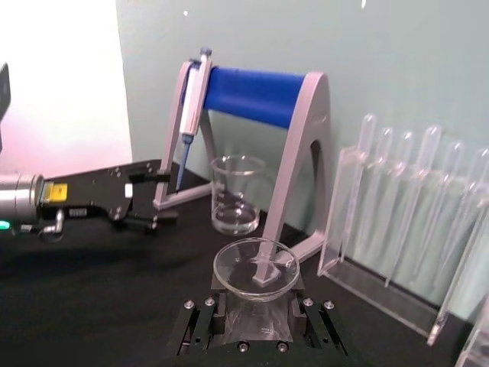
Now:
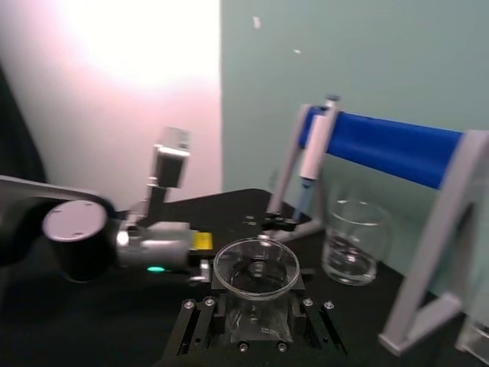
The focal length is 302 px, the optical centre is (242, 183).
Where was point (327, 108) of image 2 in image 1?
[201, 62]
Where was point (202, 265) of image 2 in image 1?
[58, 216]
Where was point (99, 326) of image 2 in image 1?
out of view
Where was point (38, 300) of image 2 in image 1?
out of view
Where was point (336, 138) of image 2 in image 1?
[211, 91]
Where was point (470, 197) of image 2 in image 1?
[314, 135]
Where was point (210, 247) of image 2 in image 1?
[64, 197]
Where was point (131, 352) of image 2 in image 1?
out of view
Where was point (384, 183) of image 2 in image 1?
[266, 138]
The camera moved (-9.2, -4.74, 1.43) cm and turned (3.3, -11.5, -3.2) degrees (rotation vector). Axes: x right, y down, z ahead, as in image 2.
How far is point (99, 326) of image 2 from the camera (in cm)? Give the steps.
Same point in image 1: out of view, so can't triangulate
Depth ≈ 39.8 cm
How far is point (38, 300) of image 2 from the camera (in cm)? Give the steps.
Same point in image 1: out of view, so can't triangulate
Depth ≈ 44.1 cm
